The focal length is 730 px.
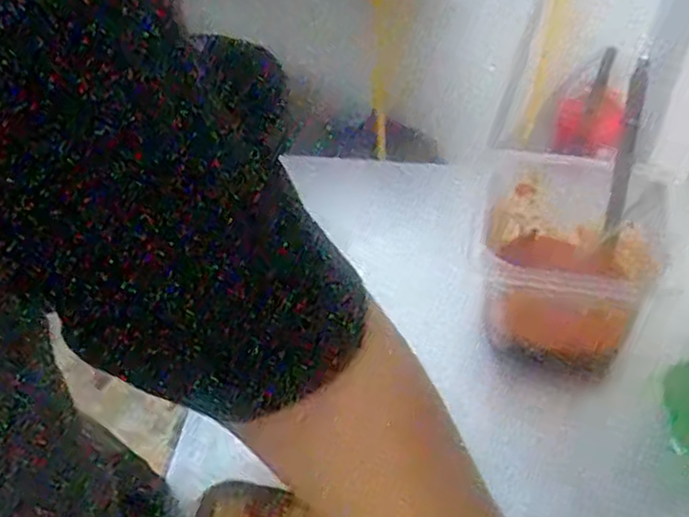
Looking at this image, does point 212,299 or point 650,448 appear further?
point 650,448

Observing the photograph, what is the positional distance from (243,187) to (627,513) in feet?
1.501

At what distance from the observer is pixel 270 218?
29.8 cm

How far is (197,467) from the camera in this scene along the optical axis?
2.244 ft

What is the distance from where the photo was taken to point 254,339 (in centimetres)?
33.4

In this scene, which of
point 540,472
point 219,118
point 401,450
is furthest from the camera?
point 540,472

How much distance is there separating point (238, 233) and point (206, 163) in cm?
3.3

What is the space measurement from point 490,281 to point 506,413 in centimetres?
12.9

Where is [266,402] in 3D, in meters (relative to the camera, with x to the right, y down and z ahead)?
(-0.038, 0.069, 0.349)

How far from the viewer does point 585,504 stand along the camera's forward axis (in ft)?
1.965

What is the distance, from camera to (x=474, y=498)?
380mm

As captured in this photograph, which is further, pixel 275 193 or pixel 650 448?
pixel 650 448

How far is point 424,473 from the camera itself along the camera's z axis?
374 millimetres

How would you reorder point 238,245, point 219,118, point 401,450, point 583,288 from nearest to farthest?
point 219,118 < point 238,245 < point 401,450 < point 583,288

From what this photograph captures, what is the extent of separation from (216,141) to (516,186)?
0.418 m

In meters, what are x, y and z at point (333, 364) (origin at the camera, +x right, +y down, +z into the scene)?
(-0.005, 0.048, 0.327)

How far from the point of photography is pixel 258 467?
2.268ft

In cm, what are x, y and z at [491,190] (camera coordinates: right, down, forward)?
(13.7, -6.4, 67.9)

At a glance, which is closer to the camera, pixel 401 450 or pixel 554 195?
pixel 401 450

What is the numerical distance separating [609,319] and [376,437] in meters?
0.259

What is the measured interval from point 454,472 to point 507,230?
36.2 cm

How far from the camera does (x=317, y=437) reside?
37.5cm

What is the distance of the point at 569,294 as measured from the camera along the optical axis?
21.90 inches
